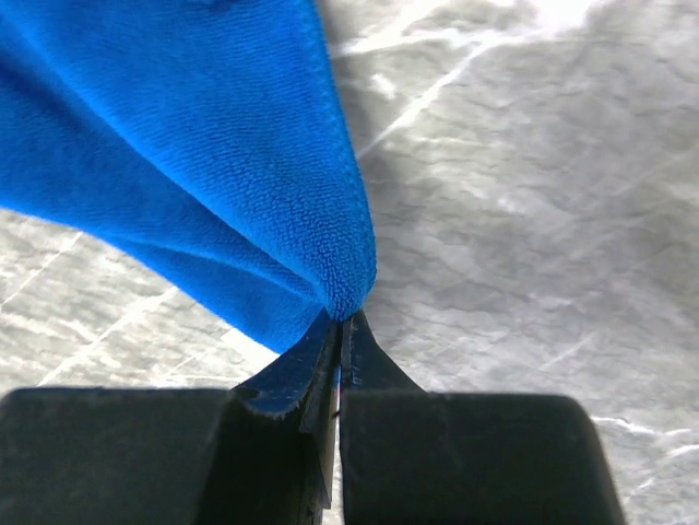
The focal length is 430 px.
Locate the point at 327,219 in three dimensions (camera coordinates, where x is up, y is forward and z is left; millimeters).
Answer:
(13, 132, 9)

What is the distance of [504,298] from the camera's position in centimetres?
17.1

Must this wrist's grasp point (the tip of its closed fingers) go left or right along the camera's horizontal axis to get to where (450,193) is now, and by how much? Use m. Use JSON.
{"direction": "right", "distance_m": 0.037}

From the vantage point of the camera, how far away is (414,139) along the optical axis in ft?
0.46

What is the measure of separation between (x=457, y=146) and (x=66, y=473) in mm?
132

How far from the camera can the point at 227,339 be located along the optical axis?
197 mm

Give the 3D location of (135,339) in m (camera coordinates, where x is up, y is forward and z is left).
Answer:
(-0.038, 0.203, 0.106)

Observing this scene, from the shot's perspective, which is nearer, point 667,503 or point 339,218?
point 339,218

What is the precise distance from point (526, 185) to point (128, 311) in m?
0.17

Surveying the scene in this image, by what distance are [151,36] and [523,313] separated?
16.3cm

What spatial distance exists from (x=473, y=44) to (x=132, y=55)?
0.332 ft

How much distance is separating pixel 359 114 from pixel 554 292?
101 mm

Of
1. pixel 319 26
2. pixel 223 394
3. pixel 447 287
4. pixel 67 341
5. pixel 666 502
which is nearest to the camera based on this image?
pixel 223 394

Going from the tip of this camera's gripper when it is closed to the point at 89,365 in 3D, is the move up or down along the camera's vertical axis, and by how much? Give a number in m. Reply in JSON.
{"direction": "down", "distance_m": 0.035}

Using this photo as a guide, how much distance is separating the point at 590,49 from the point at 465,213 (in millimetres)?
60

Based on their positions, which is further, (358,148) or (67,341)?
(67,341)

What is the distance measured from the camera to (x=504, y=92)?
0.13 metres

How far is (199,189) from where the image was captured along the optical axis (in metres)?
0.14

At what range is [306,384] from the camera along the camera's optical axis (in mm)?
81

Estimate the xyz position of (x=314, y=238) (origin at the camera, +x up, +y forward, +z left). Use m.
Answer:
(0.007, 0.132, 0.014)

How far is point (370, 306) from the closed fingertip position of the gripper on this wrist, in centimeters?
3.1

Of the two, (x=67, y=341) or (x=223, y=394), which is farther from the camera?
(x=67, y=341)

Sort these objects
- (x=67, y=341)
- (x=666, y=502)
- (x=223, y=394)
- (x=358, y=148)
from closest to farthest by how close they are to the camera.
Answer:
(x=223, y=394)
(x=358, y=148)
(x=67, y=341)
(x=666, y=502)

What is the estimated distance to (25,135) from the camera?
14.4 centimetres

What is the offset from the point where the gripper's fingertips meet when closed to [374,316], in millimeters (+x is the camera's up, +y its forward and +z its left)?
(-5, 33, -12)

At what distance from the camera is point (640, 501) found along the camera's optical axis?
239mm

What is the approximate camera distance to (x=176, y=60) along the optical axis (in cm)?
12.7
